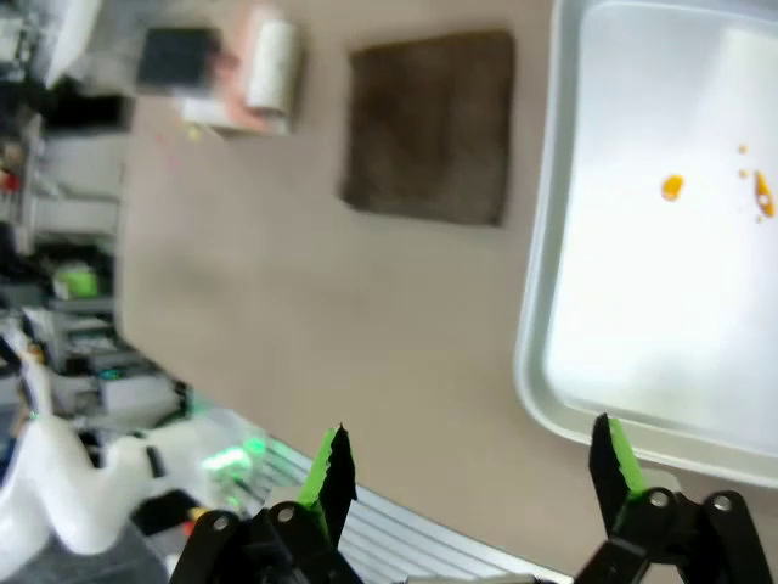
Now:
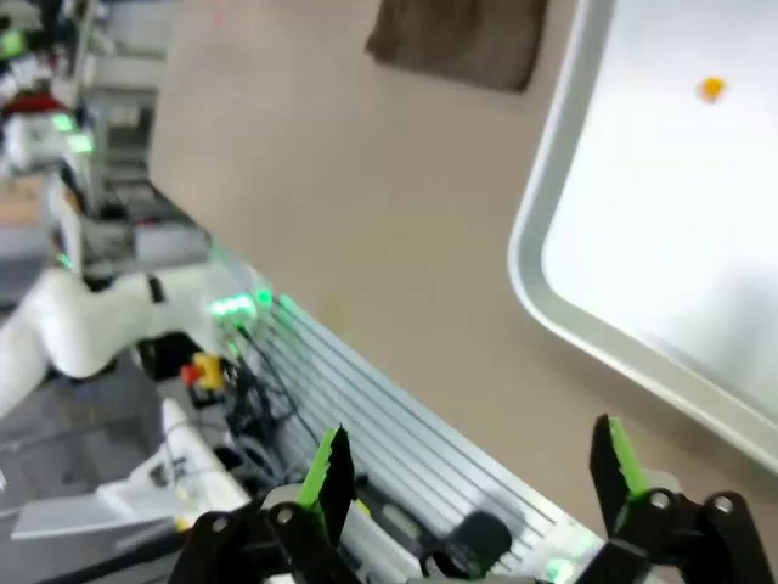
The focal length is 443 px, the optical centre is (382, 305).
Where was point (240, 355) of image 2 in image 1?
[241, 507]
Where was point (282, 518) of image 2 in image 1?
on the gripper
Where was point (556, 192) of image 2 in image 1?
[548, 313]
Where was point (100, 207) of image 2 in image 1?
[65, 359]
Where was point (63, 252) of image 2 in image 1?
[31, 405]
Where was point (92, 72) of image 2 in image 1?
[37, 215]
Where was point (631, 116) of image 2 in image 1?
[604, 227]
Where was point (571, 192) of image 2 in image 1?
[562, 309]
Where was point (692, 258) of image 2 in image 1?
[680, 342]
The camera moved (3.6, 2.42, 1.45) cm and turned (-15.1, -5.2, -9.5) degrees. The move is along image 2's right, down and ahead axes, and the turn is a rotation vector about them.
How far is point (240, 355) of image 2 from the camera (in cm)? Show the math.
Same point in image 1: (241, 507)
Lens distortion: too large to triangulate
Estimated depth ≈ 80.7 cm
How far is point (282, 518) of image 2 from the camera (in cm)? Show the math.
Same point in image 1: it moves with the camera, so can't triangulate
Estimated depth ≈ 8.8 cm
